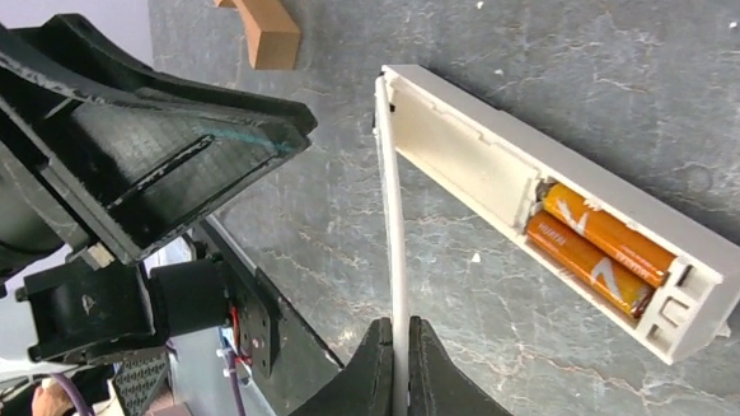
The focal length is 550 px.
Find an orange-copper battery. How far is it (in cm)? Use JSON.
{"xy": [614, 283], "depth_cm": 14.8}
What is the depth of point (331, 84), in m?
0.30
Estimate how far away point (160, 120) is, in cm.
20.9
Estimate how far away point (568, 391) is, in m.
0.20
